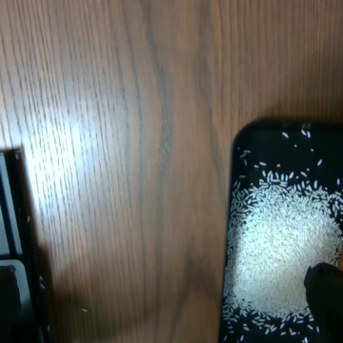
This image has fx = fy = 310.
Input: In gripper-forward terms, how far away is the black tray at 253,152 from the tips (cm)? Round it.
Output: 20 cm
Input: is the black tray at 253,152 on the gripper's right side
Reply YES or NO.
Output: YES
